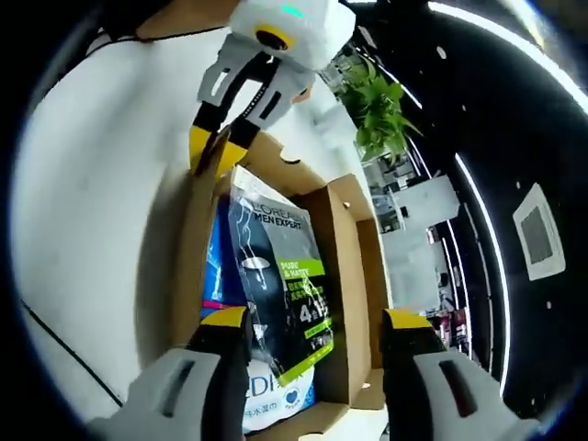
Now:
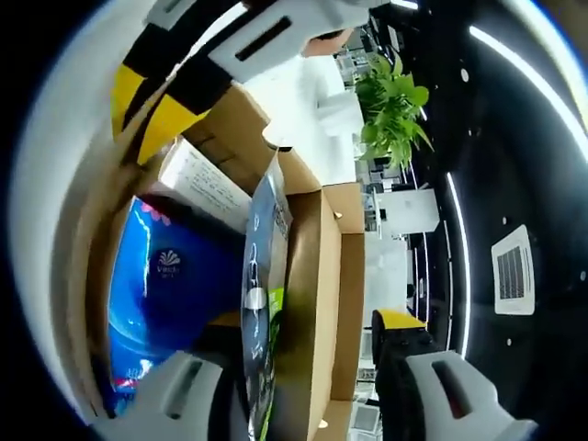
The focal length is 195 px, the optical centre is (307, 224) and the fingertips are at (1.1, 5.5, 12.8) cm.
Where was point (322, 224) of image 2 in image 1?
[333, 215]
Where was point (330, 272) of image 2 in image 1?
[349, 259]
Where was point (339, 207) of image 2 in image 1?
[346, 197]
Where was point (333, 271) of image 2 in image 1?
[353, 258]
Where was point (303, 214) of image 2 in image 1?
[318, 209]
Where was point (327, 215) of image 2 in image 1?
[337, 206]
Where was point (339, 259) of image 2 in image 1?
[358, 246]
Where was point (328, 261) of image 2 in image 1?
[346, 249]
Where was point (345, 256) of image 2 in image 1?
[364, 242]
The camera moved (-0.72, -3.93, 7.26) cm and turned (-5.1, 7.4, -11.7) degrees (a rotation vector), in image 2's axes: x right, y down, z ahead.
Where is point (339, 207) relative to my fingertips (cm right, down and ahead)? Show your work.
Same point in image 1: (346, 197)
Lens distortion: small
With the camera's turn undone = (346, 197) rotated by (5.1, -7.4, 11.7) degrees = (327, 186)
Shift in y = 186 - 207 = -21 px
Pixels from centre = 186 - 224 = -38 px
Depth = (focal length * move down - pixels from centre * move ahead) / shift = (195 * (-3.93) - (-38) * 7.26) / (-21) = (-766.35 - (-275.88)) / (-21) = -490.47 / (-21) = 23.4 cm
Right of the camera = (x - centre x) * depth / focal length = (339 - 307) * 23.4 / 195 = 3.8 cm
Down from the camera = (y - centre y) * depth / focal length = (207 - 224) * 23.4 / 195 = -2.0 cm
Offset = (right, down, depth) - fingertips = (3.8, -2.0, 23.4) - (1.1, 5.5, 12.8) = (2.7, -7.5, 10.6) cm
Would closing now pinch that exact spot? no
